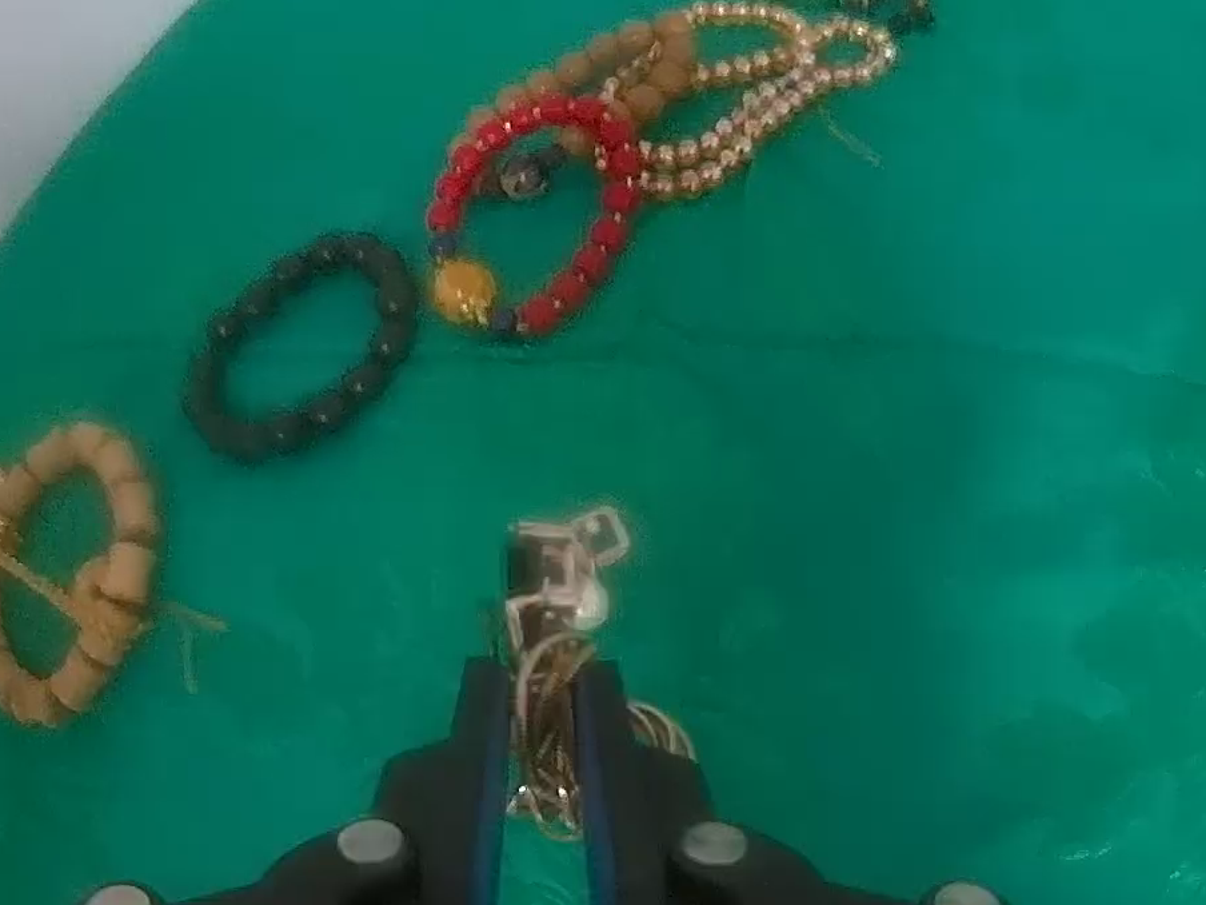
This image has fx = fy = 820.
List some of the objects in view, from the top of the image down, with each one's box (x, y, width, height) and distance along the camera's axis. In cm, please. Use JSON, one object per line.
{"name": "brown wooden bead bracelet", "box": [450, 11, 249, 188], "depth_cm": 23.2}
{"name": "red bead bracelet", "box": [426, 95, 217, 244], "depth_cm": 21.6}
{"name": "black bead bracelet", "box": [184, 234, 235, 231], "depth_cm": 22.1}

